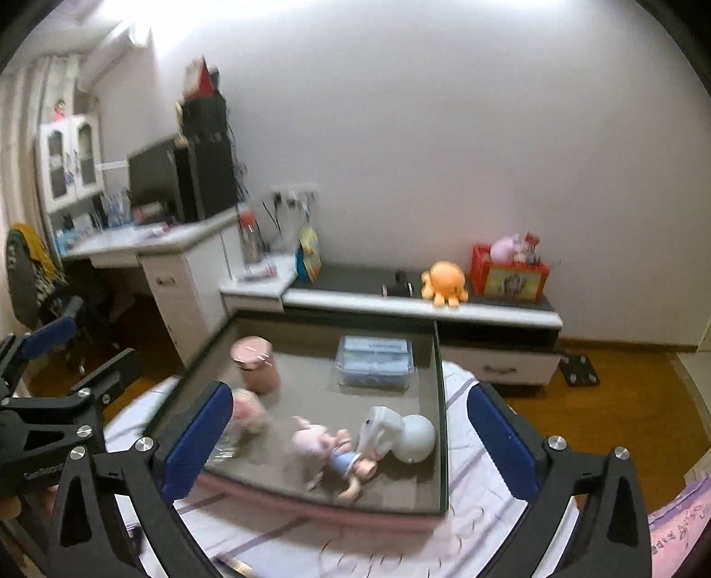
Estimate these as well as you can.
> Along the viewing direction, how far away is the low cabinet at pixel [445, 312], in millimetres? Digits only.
983
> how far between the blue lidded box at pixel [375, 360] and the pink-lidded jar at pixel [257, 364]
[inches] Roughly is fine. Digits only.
5
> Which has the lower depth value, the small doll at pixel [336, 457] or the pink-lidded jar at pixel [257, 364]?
small doll
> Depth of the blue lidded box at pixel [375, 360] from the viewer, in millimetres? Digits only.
317
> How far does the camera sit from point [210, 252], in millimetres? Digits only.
1039
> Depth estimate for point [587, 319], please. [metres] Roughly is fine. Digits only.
1.22
